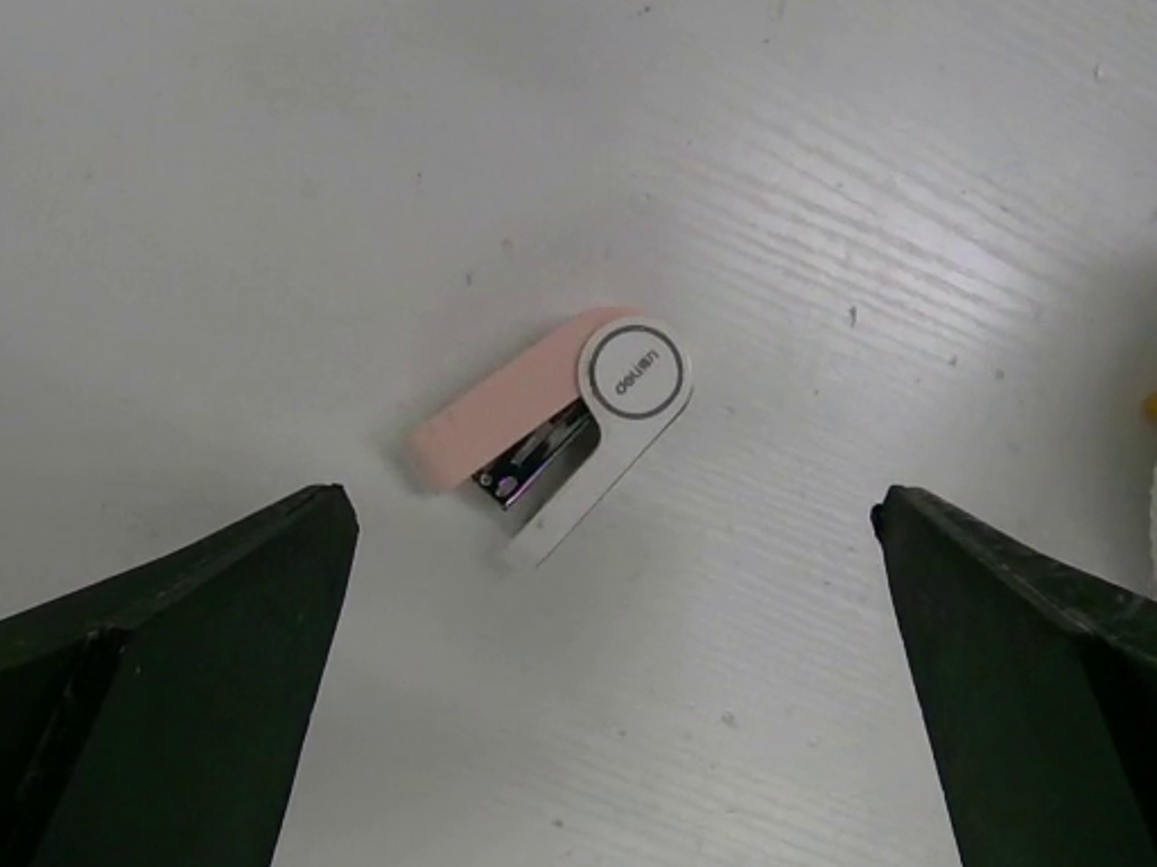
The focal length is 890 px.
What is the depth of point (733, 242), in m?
0.223
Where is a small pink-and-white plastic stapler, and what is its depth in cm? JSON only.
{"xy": [611, 371], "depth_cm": 19.6}
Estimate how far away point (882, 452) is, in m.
0.230
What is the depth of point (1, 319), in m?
0.204
